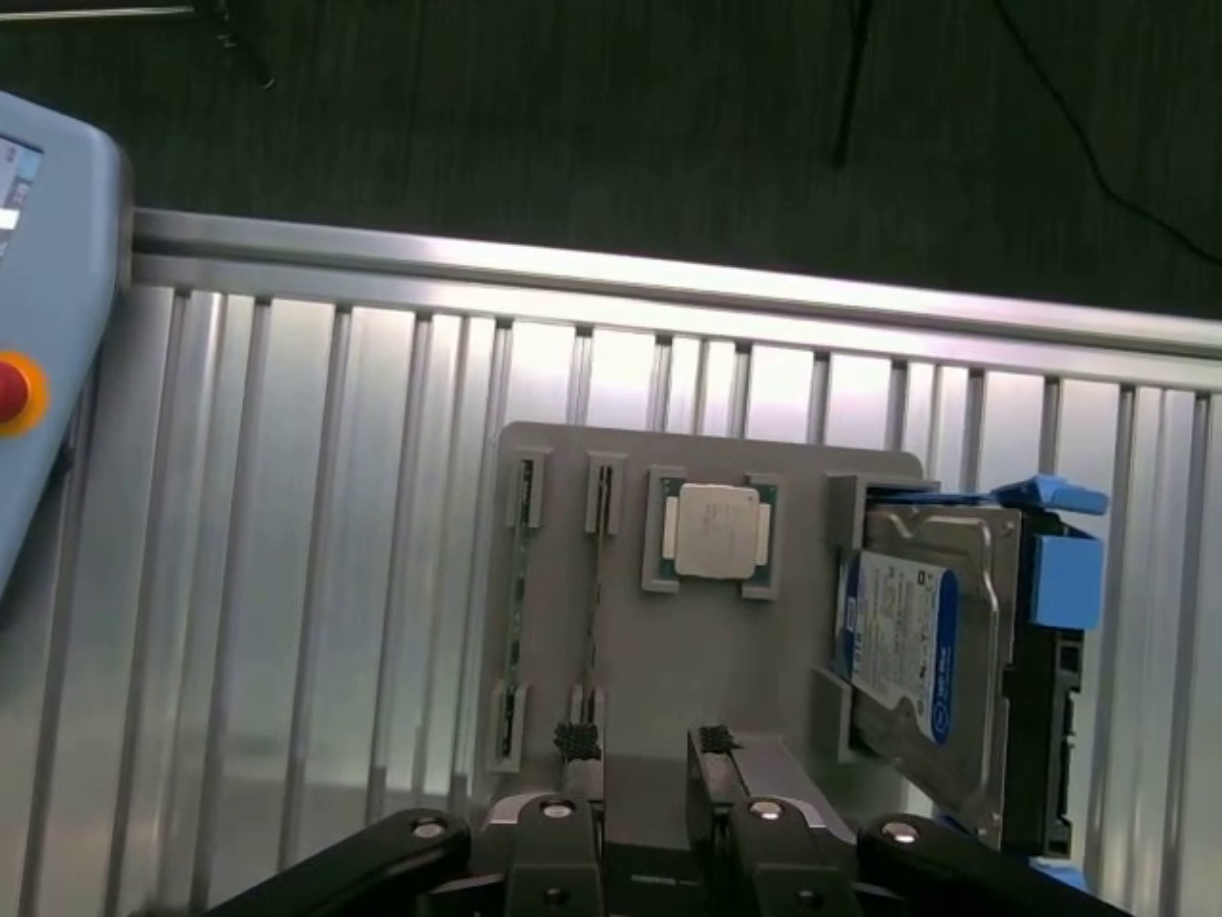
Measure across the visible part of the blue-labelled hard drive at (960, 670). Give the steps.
Real span ≈ 10.5 cm
Opposite edges: (943, 812), (982, 495)
Apparent span = √((982 - 943)² + (812 - 495)²) = 319 px
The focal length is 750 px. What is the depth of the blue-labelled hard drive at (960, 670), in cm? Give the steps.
Distance from the camera = focal length × real span / apparent span = 750 × 10.5 / 319 = 24.7 cm
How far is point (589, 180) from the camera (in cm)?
122.3
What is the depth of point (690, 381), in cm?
37.5
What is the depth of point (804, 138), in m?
1.247
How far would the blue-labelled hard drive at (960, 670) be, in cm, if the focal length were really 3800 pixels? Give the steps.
Distance from the camera = focal length × real span / apparent span = 3800 × 10.5 / 319 = 125.1 cm
